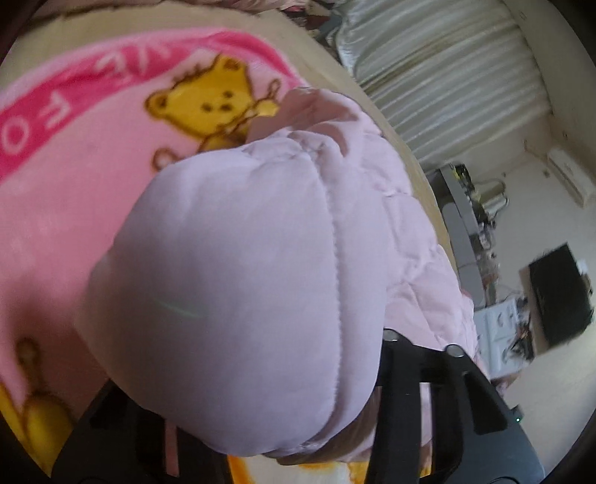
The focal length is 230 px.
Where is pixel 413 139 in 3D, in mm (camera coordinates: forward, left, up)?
(2220, -1324, 1128)

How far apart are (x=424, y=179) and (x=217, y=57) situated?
1.343 metres

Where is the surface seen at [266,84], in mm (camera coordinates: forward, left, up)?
(267, 43, 213)

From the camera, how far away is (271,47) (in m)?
0.344

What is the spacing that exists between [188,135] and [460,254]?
2.033 m

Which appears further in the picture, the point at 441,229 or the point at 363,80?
the point at 363,80

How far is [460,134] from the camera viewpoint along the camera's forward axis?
6.411ft

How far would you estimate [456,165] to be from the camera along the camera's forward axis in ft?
7.408

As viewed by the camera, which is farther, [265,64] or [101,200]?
[265,64]

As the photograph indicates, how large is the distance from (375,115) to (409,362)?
1102mm

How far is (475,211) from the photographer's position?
6.246 feet

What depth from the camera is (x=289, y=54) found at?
518 mm

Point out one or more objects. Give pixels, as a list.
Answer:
- pink bear-print blanket (75, 205)

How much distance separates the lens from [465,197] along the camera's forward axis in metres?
1.851

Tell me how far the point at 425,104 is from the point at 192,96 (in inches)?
100.15

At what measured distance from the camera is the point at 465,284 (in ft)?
4.564

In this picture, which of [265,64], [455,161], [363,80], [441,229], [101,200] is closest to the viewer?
[101,200]

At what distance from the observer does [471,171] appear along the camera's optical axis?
88.44 inches
